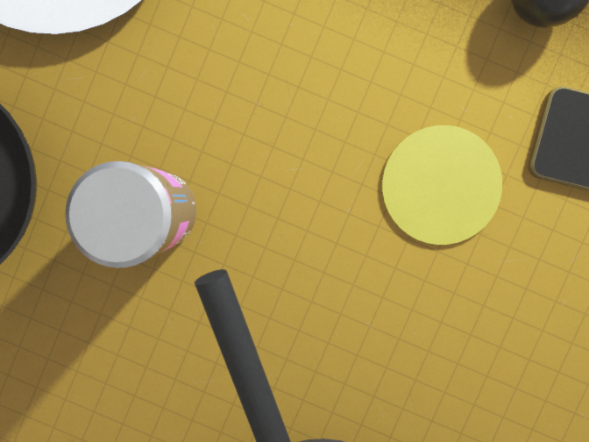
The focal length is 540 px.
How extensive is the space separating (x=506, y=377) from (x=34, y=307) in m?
0.401

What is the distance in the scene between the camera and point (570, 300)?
465mm

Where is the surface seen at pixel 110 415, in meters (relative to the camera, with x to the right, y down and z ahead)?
(-0.156, 0.165, 0.453)

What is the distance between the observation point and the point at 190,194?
0.430m

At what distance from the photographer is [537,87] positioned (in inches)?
17.98

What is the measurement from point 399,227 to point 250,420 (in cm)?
19.8

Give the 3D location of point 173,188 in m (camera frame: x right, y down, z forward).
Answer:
(-0.082, -0.022, 0.361)

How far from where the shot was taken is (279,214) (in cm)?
45.2

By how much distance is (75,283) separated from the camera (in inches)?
17.60

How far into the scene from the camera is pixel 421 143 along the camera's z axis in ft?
1.478

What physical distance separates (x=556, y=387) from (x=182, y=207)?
34.4 cm

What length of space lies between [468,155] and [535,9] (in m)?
0.116

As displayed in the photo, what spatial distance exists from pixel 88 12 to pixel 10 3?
0.064 metres

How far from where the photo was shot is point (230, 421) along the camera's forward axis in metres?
0.458

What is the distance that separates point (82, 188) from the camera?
0.324 m

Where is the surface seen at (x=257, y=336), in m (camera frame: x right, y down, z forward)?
(-0.031, 0.097, 0.456)

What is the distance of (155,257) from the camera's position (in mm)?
449
